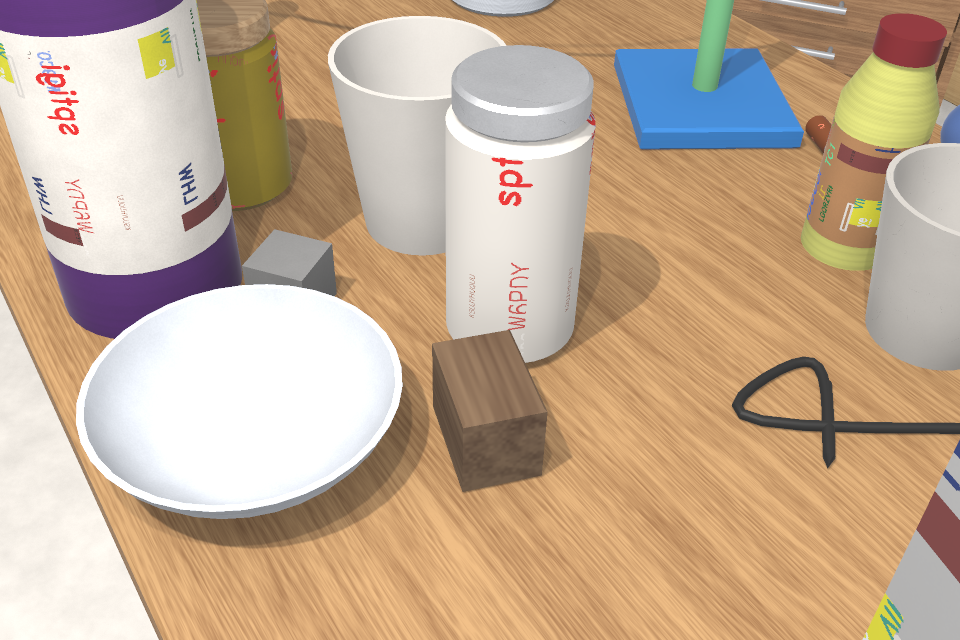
What's the camera's distance to point (230,179)? No need to be exact.
=> 549 millimeters
Give me the depth of the bottle @ (872,137). No need to be exact.
=> 491 millimeters
From the camera's viewpoint, is point (106,599) closer in than the bowl @ (239,400)? Return a boolean.
=> False
Depth reading at the cup @ (400,125)? No need to be exact.
=> 479 millimeters
Can you tell how far point (51,414) is from the camera? No need to be exact.
=> 1591 millimeters
